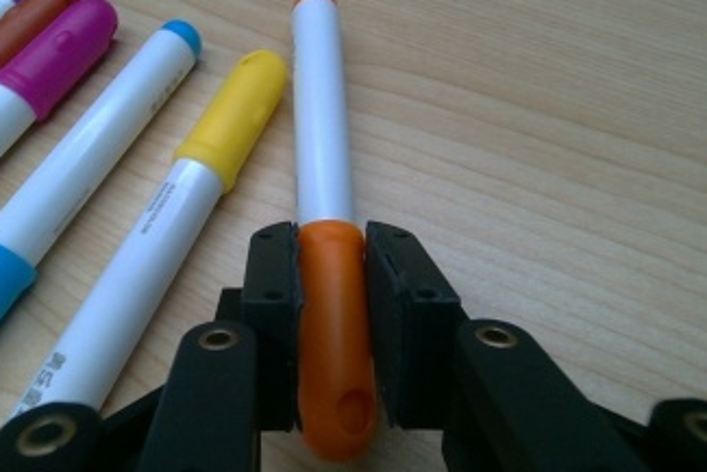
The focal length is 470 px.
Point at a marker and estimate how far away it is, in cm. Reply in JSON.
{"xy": [75, 377], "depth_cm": 9.9}
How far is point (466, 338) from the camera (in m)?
0.066
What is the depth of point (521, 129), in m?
0.143
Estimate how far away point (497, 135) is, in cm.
14.2
